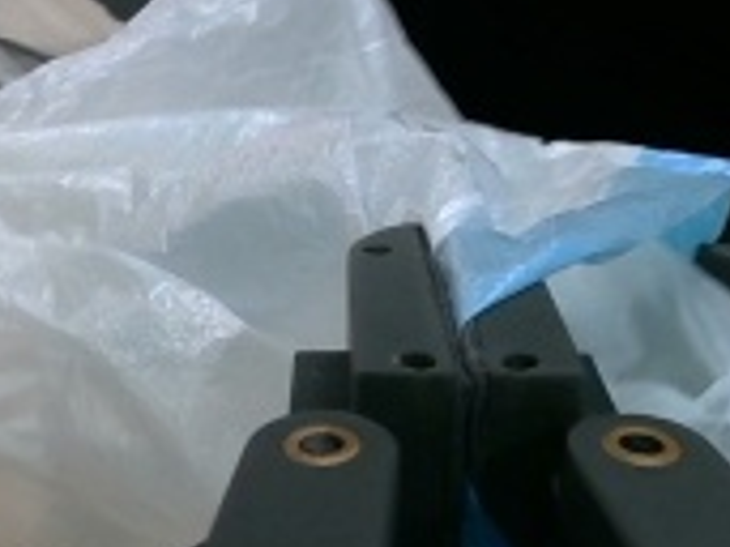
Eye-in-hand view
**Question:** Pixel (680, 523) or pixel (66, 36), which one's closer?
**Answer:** pixel (680, 523)

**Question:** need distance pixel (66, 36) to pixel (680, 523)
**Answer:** 2.484 metres

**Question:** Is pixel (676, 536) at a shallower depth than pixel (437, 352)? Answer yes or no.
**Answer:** yes

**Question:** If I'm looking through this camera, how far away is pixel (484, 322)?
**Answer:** 0.098 metres

